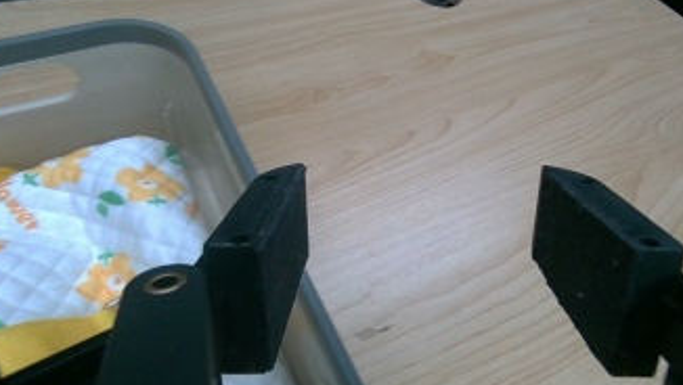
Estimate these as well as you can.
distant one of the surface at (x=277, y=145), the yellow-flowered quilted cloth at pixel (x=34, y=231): The surface at (x=277, y=145)
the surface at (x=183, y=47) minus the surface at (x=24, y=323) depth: 4 centimeters
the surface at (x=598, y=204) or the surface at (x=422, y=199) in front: The surface at (x=598, y=204)
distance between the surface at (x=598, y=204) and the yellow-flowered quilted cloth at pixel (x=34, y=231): 23 centimeters
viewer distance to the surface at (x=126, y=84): 25 centimeters
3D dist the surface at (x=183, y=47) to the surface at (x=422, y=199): 16 centimeters
